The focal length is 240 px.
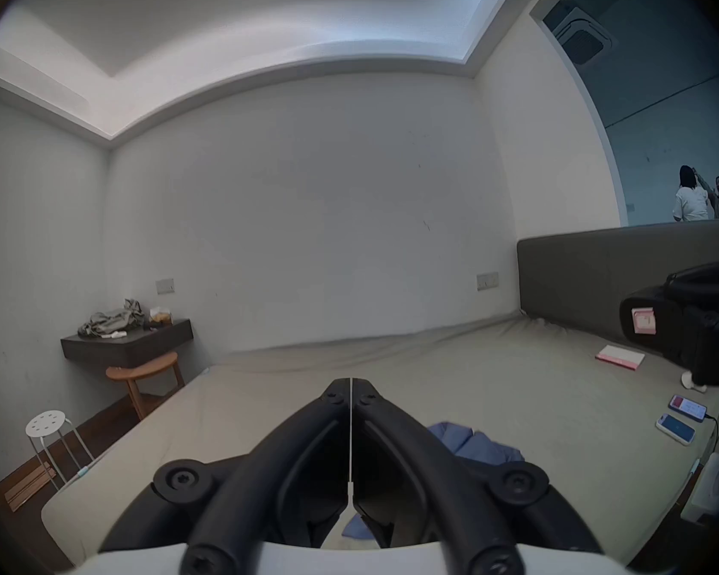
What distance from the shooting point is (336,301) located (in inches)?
56.28

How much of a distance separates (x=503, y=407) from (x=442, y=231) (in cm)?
109.5

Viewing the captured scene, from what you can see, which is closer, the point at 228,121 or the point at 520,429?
the point at 520,429

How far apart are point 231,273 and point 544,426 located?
1.644m

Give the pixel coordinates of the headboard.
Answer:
(607, 275)

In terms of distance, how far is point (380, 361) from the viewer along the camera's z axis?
43.84 inches

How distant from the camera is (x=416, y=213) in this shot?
55.59 inches

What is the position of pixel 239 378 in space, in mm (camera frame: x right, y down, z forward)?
(-569, 442, 1023)

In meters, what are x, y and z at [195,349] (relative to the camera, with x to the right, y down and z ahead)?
(-1.130, 0.443, 1.414)

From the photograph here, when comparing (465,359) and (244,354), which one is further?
(244,354)

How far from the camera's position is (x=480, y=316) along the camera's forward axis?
149.7 centimetres

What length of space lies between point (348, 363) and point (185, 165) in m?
1.694

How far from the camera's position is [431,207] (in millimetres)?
1414

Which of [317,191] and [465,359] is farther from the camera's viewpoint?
[317,191]

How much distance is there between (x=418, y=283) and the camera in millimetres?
1450

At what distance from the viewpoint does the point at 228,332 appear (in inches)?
55.64

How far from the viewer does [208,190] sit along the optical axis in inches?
51.79

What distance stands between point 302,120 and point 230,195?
2.241 ft

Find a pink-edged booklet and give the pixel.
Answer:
(620, 356)
